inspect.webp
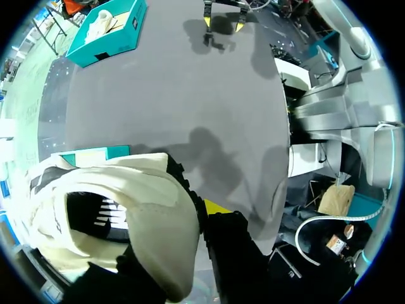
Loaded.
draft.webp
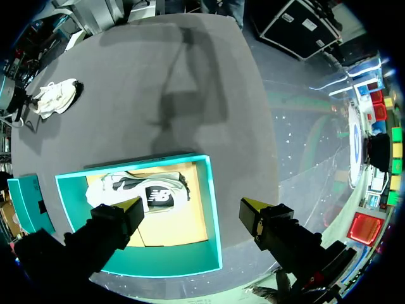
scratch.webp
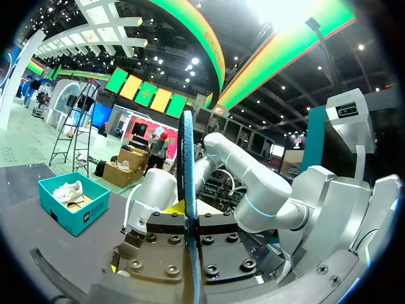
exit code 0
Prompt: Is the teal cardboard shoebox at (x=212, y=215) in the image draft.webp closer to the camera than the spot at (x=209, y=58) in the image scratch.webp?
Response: yep

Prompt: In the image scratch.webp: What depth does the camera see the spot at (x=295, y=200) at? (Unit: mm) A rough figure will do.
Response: 347

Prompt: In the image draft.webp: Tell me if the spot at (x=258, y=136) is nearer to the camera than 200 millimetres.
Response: nope

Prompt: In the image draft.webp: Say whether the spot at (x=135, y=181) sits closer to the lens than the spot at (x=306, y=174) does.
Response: yep

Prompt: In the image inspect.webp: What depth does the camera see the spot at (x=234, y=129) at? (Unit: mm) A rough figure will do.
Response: 443

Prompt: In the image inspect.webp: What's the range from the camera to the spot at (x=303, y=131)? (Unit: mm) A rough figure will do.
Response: 688

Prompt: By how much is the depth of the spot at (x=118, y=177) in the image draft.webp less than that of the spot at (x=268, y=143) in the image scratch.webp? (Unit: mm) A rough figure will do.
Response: 2203

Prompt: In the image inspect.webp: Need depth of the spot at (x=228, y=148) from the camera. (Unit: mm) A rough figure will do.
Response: 446

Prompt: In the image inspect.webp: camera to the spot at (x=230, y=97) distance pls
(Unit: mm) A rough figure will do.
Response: 434

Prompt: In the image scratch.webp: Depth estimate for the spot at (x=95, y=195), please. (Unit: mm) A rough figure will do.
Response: 640

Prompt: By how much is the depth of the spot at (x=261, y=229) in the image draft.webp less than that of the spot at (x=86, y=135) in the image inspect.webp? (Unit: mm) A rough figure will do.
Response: 319

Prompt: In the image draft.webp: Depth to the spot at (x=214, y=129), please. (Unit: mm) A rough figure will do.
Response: 376

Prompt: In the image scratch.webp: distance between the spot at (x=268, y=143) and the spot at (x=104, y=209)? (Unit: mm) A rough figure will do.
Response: 2814

